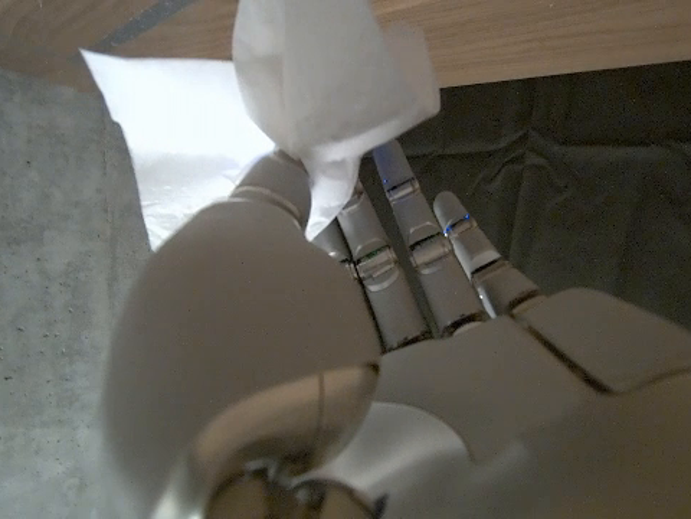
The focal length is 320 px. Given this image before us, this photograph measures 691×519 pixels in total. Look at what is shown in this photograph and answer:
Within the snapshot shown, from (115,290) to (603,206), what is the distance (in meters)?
0.995

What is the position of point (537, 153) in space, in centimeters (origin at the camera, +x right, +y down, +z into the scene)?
(21.7, -10.9, 34.6)

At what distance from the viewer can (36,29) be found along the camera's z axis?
1.352ft

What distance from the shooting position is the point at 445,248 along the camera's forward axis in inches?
4.79

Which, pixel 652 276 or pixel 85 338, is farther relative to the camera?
pixel 85 338

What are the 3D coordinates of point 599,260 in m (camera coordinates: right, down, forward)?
(0.265, 0.001, 0.313)

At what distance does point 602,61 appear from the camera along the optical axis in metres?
0.283

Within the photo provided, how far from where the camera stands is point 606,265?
0.309m

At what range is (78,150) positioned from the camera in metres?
0.769

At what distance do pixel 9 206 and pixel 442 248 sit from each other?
935 millimetres

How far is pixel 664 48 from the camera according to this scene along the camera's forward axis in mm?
252

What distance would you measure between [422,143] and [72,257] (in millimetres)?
818

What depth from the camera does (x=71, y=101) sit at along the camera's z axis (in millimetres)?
751

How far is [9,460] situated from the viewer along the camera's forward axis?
771 millimetres

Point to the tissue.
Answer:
(331,80)

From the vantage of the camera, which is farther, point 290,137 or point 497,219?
point 497,219

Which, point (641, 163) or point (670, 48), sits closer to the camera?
point (670, 48)

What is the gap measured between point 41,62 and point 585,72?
2.488 feet
